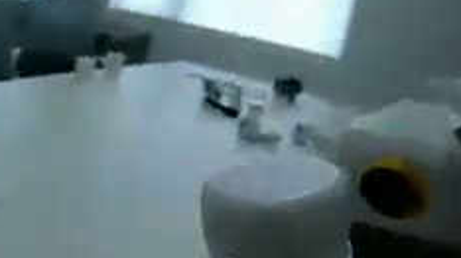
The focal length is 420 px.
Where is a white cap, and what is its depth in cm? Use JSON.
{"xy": [274, 211], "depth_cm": 8.0}
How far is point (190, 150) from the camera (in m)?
0.960
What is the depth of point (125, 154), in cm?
84.6
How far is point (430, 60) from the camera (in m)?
2.304
